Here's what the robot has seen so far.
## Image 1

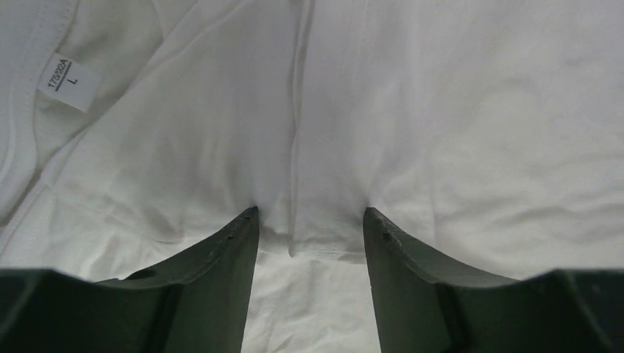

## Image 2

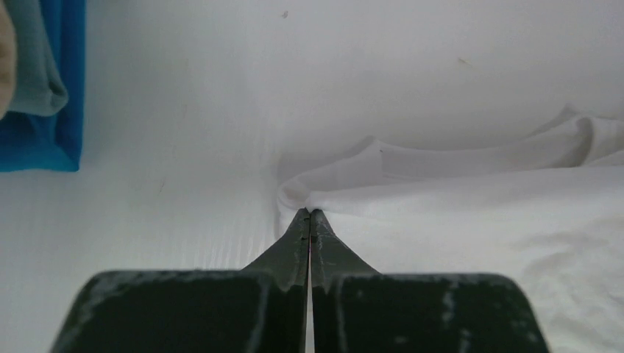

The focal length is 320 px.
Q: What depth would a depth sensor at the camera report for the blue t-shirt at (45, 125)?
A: around 12.0 centimetres
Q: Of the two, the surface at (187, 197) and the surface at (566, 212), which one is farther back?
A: the surface at (566, 212)
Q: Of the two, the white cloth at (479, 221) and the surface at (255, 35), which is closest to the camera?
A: the surface at (255, 35)
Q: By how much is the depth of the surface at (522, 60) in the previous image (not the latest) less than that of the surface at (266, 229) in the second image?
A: 3.9 centimetres
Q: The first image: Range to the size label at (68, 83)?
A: around 11.1 centimetres
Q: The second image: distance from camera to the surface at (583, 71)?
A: around 20.9 centimetres
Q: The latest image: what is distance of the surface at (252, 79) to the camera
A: around 15.8 centimetres
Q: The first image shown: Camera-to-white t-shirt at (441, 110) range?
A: around 14.0 centimetres
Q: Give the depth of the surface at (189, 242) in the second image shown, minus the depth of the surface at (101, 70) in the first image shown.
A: 5.0 centimetres
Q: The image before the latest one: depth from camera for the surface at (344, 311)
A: around 18.4 centimetres
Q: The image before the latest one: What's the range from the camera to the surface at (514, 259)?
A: around 18.8 centimetres
